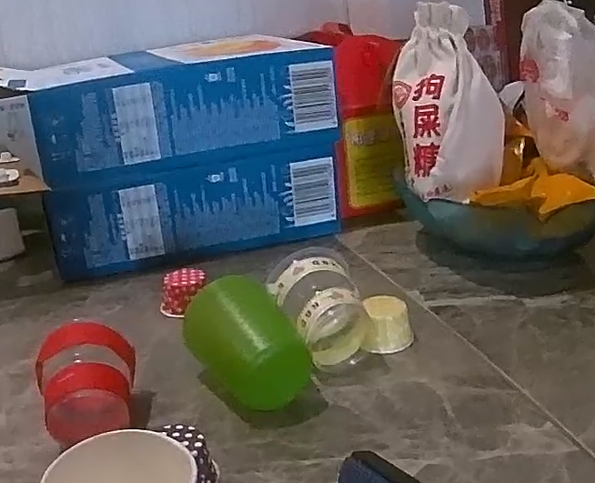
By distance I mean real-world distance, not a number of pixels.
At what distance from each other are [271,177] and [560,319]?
0.327 meters

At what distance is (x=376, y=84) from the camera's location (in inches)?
29.33

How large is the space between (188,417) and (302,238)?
1.074 feet

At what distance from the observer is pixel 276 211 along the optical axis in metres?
0.722

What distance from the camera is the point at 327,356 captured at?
0.494 metres

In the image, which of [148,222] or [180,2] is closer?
[148,222]

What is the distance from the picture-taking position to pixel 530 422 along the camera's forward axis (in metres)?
0.421

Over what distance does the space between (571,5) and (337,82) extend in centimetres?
45.1

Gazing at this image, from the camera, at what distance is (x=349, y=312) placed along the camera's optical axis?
0.483 m

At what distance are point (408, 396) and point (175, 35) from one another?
0.619 meters

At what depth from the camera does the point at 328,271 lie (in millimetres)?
506

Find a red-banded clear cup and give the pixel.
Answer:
(85, 383)

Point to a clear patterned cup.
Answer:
[318,299]

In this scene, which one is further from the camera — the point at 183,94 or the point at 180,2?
the point at 180,2

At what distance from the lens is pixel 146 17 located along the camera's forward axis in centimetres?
86.2

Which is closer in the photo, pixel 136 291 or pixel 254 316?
pixel 254 316

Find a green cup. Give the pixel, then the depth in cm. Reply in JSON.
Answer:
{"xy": [246, 342], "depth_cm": 44.1}

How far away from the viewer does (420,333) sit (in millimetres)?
538

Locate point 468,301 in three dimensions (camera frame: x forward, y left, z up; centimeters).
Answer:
(58.2, -15.1, -4.9)

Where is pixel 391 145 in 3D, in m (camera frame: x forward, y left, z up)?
(0.773, -0.111, 0.109)
